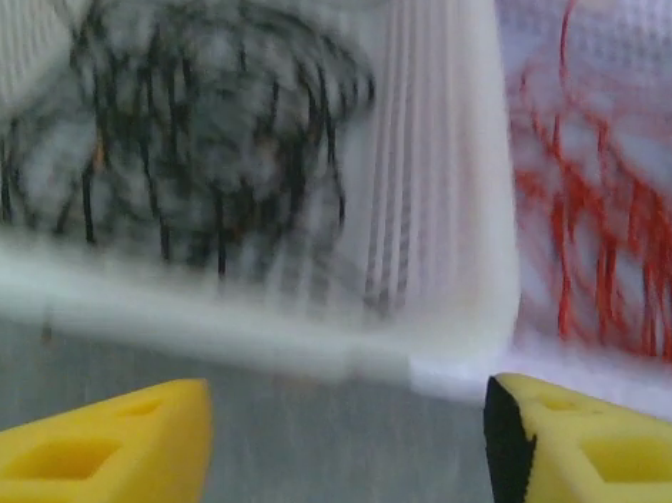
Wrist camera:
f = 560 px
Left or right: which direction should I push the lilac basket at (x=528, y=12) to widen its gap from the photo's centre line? Right
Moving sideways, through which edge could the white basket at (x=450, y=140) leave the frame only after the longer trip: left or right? Left
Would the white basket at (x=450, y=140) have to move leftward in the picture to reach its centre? Yes
